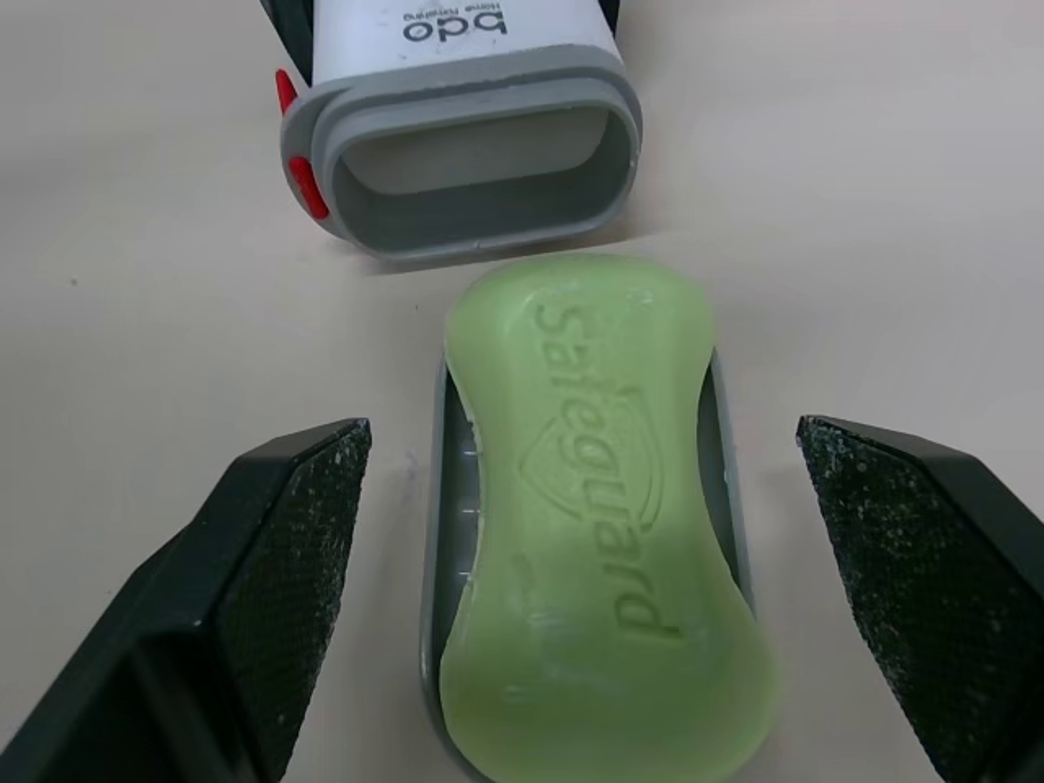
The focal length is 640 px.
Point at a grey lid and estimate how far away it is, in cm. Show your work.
Position in the image: (346, 115)
Edge pixels: (289, 183), (639, 130)
Size in pixels = √((639 − 289)² + (183 − 130)²) = 354 px
Real size ≈ 6.6 cm
Distance = focal length × real size ÷ size in pixels = 640 × 6.6 ÷ 354 = 11.9 cm
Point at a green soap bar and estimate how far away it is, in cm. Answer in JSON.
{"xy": [607, 659], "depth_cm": 8.1}
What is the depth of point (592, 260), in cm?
11.2
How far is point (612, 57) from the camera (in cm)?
11.2
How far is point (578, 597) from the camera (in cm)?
8.4
